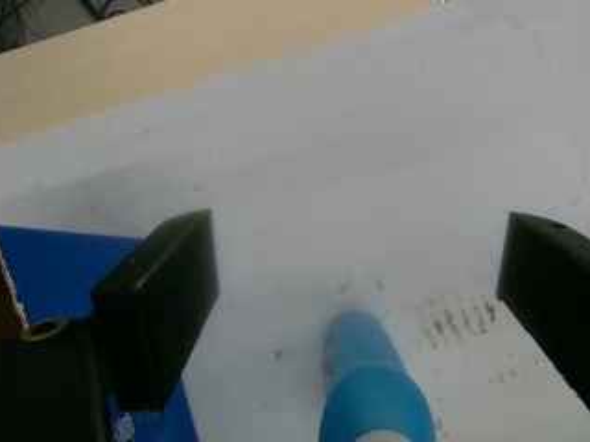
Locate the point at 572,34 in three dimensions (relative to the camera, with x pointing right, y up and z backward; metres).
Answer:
(0.241, 0.163, -0.330)

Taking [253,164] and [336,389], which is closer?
[336,389]

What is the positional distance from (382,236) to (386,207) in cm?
2.5

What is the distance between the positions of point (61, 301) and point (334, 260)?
0.196m

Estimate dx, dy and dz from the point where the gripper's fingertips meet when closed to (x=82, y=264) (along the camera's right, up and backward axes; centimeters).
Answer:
(-14.6, -1.9, -13.8)

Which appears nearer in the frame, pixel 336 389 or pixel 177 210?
pixel 336 389

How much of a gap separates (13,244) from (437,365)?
0.303 meters

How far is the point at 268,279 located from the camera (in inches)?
13.38

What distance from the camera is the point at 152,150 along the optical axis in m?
0.355

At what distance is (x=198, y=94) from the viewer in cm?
35.5

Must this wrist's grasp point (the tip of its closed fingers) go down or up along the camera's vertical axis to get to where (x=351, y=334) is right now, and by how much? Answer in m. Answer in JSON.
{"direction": "down", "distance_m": 0.066}

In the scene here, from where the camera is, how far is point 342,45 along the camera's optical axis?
13.66 inches

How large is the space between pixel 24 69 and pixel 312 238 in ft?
1.026

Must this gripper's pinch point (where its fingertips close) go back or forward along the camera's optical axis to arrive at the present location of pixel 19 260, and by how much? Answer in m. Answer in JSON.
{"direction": "forward", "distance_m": 0.088}

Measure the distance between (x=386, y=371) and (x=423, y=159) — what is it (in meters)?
0.209

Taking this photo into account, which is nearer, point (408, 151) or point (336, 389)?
point (336, 389)

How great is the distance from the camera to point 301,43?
0.352m

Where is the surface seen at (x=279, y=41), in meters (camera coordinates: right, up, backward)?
(-0.013, 0.159, -0.354)

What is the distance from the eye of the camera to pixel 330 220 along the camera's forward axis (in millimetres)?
338

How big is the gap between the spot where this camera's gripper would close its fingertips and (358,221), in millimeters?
227

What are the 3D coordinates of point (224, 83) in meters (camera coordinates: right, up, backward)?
(-0.061, 0.120, -0.354)

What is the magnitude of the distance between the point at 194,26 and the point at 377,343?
313mm

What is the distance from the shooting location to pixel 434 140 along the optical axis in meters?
0.335

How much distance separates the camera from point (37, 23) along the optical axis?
41.49 inches

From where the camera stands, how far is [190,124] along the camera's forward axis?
1.160 ft
